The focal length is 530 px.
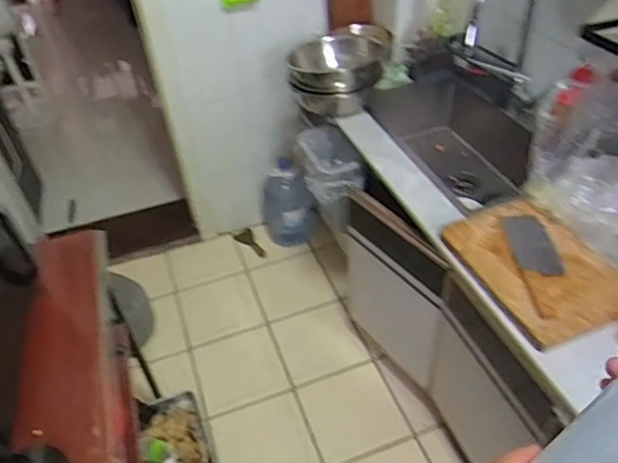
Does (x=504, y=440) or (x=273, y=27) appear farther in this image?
(x=273, y=27)

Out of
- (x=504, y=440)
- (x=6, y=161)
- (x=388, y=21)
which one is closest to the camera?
(x=504, y=440)

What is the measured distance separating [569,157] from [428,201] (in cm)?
32.9

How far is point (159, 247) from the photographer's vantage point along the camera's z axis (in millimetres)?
2189

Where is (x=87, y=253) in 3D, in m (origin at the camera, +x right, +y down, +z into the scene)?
(-0.492, 0.049, 1.168)

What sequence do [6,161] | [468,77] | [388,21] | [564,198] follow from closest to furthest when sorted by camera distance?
1. [564,198]
2. [468,77]
3. [388,21]
4. [6,161]

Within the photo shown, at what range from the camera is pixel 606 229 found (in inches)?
41.60

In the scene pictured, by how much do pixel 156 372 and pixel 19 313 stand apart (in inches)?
30.75

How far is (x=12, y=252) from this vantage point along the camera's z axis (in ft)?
3.335

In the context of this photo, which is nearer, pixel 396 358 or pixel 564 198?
pixel 564 198

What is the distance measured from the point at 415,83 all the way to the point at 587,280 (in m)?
0.917

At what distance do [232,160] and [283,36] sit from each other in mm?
515

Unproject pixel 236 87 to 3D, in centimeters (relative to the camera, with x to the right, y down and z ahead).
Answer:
(-26.1, -51.6, 188.6)

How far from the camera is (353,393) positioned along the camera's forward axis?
5.476ft

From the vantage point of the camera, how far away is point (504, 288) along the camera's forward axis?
1.021 m

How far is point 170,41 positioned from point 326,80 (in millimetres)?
578

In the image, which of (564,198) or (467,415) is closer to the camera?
(564,198)

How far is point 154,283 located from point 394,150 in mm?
1150

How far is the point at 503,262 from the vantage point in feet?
3.532

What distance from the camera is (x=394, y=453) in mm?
1564

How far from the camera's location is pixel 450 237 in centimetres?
114.0

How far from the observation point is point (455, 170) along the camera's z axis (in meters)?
1.725

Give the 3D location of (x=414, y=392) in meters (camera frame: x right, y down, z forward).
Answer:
(0.331, 0.506, 1.649)
